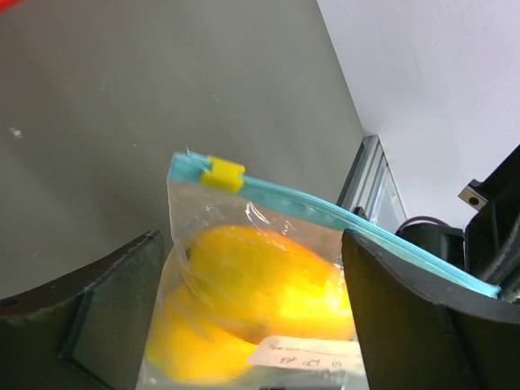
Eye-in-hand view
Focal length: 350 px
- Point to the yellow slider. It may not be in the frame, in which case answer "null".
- [222, 173]
